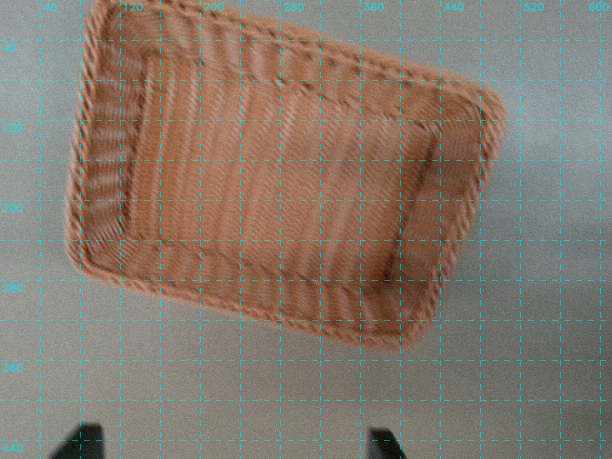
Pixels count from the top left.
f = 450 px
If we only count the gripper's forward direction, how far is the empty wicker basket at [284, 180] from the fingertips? 28.6 cm
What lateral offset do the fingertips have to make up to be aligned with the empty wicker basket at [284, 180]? 2.9 cm right
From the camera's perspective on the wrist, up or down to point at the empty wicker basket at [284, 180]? Up
